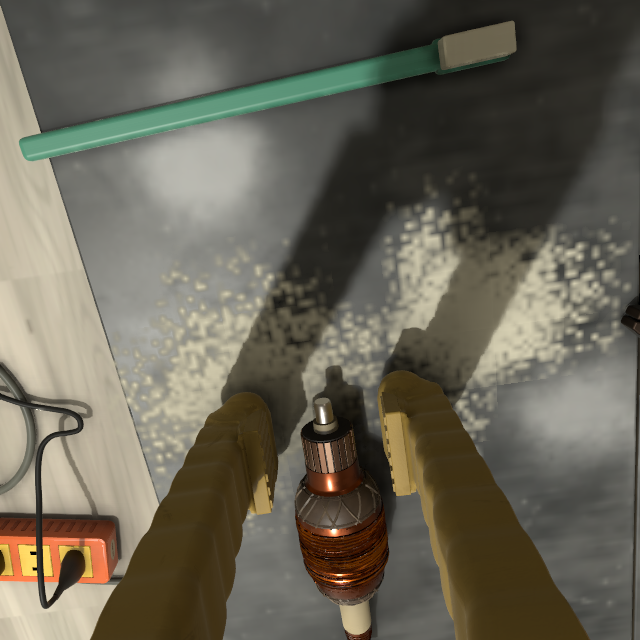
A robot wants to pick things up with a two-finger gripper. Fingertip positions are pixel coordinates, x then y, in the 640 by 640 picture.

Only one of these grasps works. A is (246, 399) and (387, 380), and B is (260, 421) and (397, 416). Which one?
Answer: B

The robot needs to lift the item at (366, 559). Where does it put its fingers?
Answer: [[269, 494], [403, 471]]

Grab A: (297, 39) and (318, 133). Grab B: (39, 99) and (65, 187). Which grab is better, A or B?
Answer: A

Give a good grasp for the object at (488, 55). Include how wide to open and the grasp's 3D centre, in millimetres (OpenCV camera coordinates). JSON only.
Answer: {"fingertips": [[250, 51], [270, 142]], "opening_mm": 32, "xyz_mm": [-22, -83, 199]}

